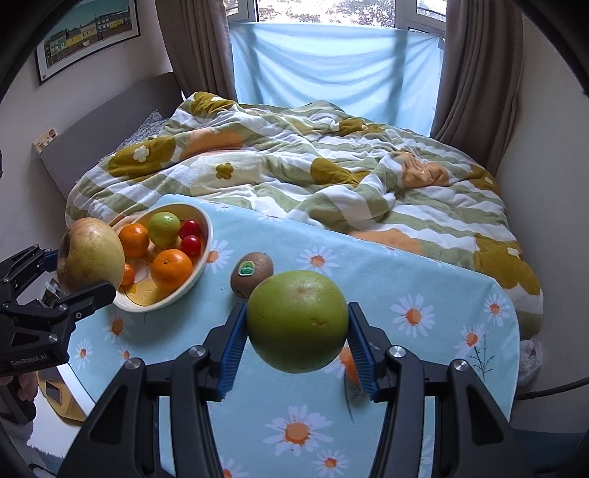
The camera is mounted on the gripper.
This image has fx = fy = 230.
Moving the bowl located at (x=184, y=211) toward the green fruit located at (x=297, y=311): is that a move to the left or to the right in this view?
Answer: right
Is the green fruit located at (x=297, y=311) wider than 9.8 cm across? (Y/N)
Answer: N
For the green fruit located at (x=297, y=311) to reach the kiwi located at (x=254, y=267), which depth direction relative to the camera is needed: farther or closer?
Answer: farther
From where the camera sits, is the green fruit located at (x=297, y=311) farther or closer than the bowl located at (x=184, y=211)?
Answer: closer
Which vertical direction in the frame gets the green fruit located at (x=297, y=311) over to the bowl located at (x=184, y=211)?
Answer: up
